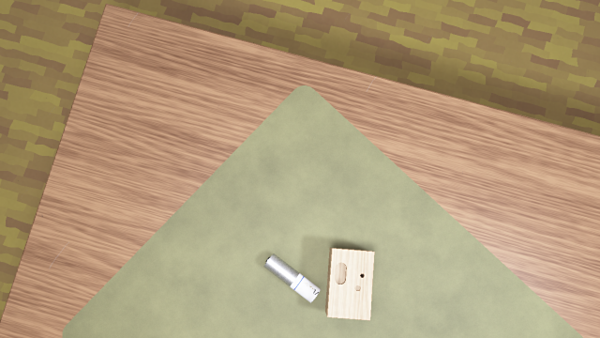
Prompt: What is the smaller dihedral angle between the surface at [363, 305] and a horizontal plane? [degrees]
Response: 0

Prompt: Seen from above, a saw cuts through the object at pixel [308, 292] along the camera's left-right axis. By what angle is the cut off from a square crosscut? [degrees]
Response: 54

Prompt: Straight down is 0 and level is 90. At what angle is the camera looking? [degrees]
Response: 7

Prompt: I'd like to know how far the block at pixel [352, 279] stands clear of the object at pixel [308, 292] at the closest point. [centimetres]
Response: 0.7

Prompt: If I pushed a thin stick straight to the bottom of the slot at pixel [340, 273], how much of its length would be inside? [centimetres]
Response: 1.0

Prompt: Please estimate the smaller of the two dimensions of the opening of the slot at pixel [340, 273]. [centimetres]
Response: 1.1

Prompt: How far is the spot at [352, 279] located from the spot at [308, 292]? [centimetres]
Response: 5.6

